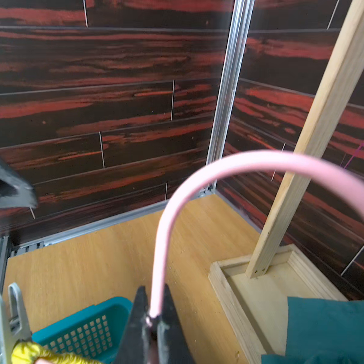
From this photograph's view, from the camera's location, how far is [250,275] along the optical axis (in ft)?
1.745

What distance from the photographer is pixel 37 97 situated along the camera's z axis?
1.386ft

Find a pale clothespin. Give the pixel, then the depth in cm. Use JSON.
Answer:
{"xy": [0, 333], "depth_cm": 17.6}

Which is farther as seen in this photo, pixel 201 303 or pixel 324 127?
pixel 201 303

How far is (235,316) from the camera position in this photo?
0.442 m

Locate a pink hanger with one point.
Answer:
(261, 157)

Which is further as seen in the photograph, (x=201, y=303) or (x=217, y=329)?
(x=201, y=303)

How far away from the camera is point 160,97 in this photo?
0.594 metres

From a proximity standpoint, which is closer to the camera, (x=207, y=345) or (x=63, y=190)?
(x=207, y=345)

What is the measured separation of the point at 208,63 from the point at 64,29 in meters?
0.398

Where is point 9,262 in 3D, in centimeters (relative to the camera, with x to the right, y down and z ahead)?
(-46.7, 20.5, 47.8)

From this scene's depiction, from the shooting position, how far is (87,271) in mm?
499

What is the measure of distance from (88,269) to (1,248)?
0.884 feet

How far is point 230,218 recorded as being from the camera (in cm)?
72.9

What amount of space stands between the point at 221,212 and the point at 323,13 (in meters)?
0.524

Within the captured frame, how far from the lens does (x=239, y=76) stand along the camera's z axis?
0.664m

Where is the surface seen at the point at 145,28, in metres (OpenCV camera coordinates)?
(-0.091, -0.348, 0.485)

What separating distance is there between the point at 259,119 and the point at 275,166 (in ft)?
2.084

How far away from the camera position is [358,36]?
11.13 inches
